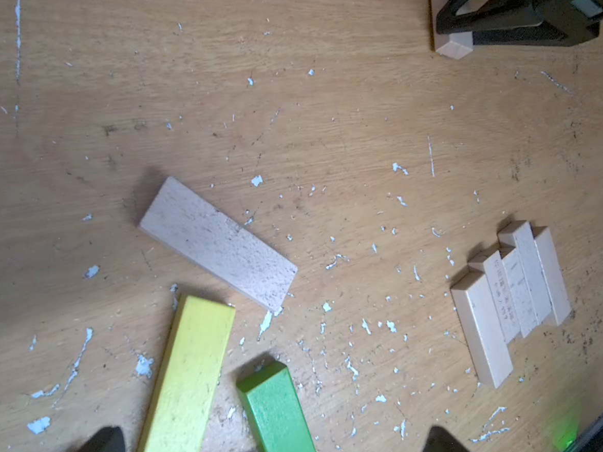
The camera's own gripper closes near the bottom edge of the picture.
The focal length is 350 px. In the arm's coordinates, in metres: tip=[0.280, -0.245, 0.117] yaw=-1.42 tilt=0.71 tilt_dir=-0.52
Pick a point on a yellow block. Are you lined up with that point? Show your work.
Yellow block: at (169, 447)
Going straight down, the gripper lands at: (178, 366)
Offset right in the image ≈ -0.004 m
Offset up in the image ≈ -0.038 m
Image right, in the arm's axes = (cos(yaw), sin(yaw)) = (cos(-1.42), sin(-1.42)) = (0.150, -0.989)
Image up, in the arm's axes = (-sin(yaw), cos(yaw)) = (0.989, 0.150)
Move = offset right × image right + offset up × image up = -0.004 × (0.150, -0.989) + (-0.038) × (0.989, 0.150) = (-0.038, -0.002) m
New position = tip + move = (0.280, -0.245) + (-0.038, -0.002) = (0.242, -0.247) m
Length of the move = √((-0.038)² + (-0.002)²) = 0.038 m
Lined up (within 0.02 m)? 0.038 ≥ 0.02, so no
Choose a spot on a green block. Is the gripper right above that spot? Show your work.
Green block: at (268, 394)
Going straight down, the gripper lands at: (178, 366)
Offset right in the image ≈ 0.052 m
Offset up in the image ≈ -0.021 m
Image right, in the arm's axes = (cos(yaw), sin(yaw)) = (cos(-1.42), sin(-1.42)) = (0.150, -0.989)
Image up, in the arm's axes = (-sin(yaw), cos(yaw)) = (0.989, 0.150)
Move = offset right × image right + offset up × image up = 0.052 × (0.150, -0.989) + (-0.021) × (0.989, 0.150) = (-0.013, -0.055) m
New position = tip + move = (0.280, -0.245) + (-0.013, -0.055) = (0.267, -0.300) m
Length of the move = √((-0.013)² + (-0.055)²) = 0.057 m
Lined up (within 0.02 m)? 0.057 ≥ 0.02, so no
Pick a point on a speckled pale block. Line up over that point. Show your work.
Speckled pale block: at (183, 221)
Going straight down, the gripper lands at: (178, 366)
Offset right in the image ≈ 0.001 m
Offset up in the image ≈ 0.070 m
Image right, in the arm's axes = (cos(yaw), sin(yaw)) = (cos(-1.42), sin(-1.42)) = (0.150, -0.989)
Image up, in the arm's axes = (-sin(yaw), cos(yaw)) = (0.989, 0.150)
Move = offset right × image right + offset up × image up = 0.001 × (0.150, -0.989) + 0.070 × (0.989, 0.150) = (0.069, 0.010) m
New position = tip + move = (0.280, -0.245) + (0.069, 0.010) = (0.349, -0.235) m
Length of the move = √(0.069² + 0.010²) = 0.070 m
Lined up before the move (within 0.02 m)? 0.070 ≥ 0.02, so no
